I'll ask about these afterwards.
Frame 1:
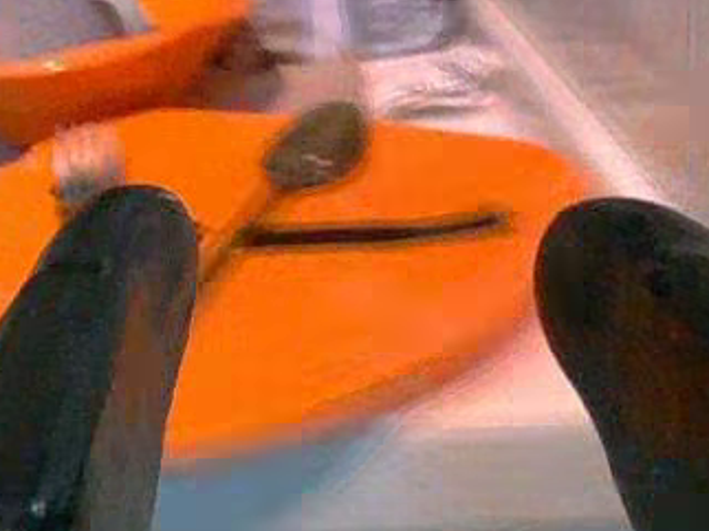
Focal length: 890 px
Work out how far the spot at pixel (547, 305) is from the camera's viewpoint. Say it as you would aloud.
ten centimetres
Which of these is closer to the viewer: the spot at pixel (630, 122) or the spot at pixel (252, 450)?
the spot at pixel (252, 450)
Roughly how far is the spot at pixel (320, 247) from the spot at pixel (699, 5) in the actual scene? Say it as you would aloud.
thirteen centimetres
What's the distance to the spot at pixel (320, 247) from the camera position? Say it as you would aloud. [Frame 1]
twenty-seven centimetres
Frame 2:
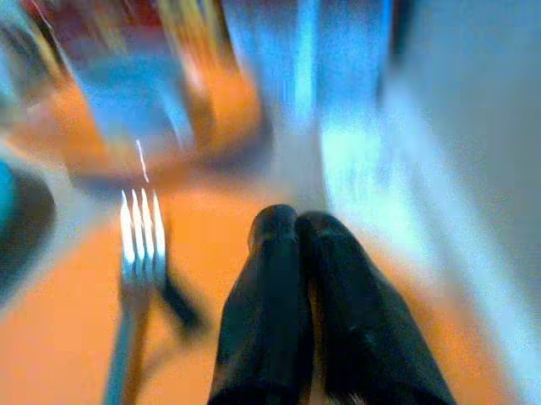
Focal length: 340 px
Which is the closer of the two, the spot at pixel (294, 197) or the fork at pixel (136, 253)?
the fork at pixel (136, 253)
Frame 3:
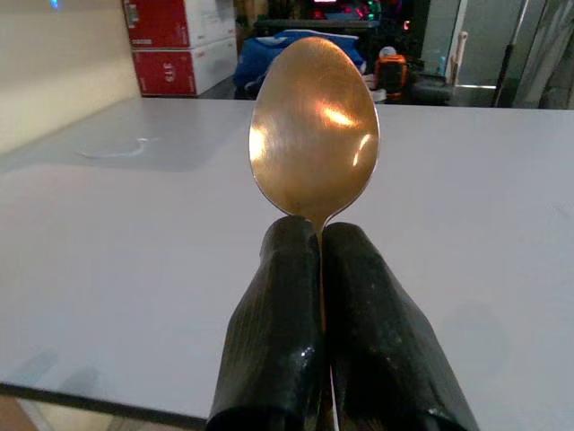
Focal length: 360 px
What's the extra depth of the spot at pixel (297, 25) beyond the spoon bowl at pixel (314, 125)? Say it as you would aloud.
one hundred one centimetres
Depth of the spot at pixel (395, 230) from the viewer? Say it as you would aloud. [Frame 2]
twenty-one centimetres
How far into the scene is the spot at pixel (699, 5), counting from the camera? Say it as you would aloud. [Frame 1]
eighteen centimetres
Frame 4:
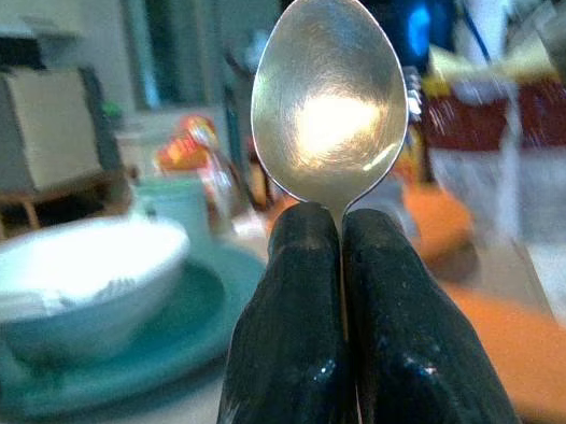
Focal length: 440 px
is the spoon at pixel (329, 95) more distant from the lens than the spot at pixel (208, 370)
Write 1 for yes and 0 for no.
0
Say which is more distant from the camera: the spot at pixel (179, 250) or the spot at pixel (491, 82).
the spot at pixel (491, 82)
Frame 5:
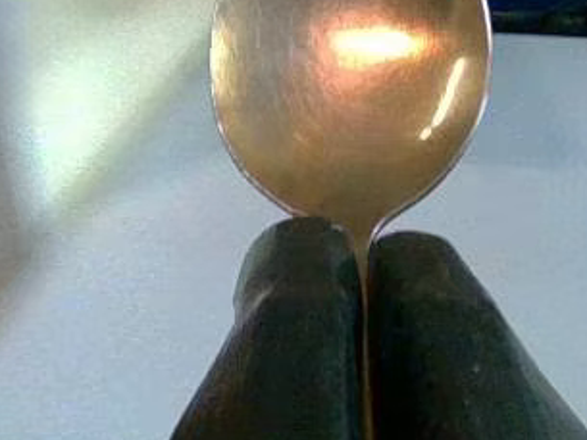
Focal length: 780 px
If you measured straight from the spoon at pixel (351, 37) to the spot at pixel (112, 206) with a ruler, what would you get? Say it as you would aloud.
thirty-seven centimetres
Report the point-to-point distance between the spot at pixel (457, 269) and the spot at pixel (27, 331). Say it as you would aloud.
thirty centimetres
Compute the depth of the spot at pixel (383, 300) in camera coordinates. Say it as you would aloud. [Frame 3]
six centimetres
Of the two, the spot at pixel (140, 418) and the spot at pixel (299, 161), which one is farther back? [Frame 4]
the spot at pixel (140, 418)
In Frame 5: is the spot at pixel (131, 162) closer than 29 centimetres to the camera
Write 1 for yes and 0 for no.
0
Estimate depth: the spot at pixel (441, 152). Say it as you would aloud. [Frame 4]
forty-three centimetres
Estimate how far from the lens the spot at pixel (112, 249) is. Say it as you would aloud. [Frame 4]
thirty-seven centimetres
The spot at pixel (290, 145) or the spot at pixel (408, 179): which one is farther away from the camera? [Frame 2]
the spot at pixel (290, 145)
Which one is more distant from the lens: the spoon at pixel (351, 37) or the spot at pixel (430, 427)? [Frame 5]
the spoon at pixel (351, 37)
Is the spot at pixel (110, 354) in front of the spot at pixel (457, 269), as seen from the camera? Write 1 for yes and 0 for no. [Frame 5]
0
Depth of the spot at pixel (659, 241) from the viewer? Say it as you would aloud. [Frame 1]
eight centimetres
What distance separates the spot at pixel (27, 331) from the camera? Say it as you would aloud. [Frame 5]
thirty-five centimetres
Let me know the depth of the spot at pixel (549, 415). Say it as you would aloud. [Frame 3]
nineteen centimetres
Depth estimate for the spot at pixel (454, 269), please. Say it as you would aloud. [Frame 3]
twenty-nine centimetres
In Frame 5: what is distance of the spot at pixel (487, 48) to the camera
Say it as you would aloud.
twelve centimetres
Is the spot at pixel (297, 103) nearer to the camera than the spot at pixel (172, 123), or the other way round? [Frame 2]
the spot at pixel (172, 123)
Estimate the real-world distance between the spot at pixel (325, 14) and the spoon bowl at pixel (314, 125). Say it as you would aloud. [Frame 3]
one hundred thirty-three centimetres
